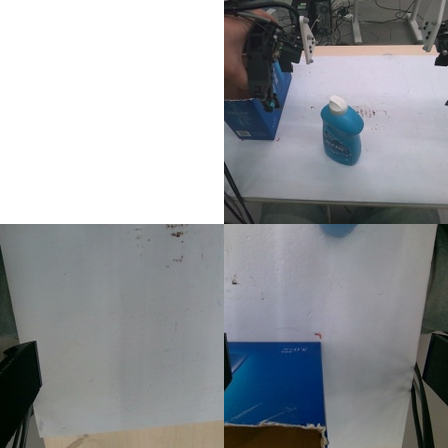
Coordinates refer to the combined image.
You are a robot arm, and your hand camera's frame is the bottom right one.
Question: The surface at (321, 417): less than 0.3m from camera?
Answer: Yes

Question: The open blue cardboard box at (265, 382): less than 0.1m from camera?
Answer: No

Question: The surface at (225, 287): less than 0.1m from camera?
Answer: No

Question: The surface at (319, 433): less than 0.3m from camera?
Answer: Yes

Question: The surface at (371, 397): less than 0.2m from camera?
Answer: No

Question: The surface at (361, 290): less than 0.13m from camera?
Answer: No

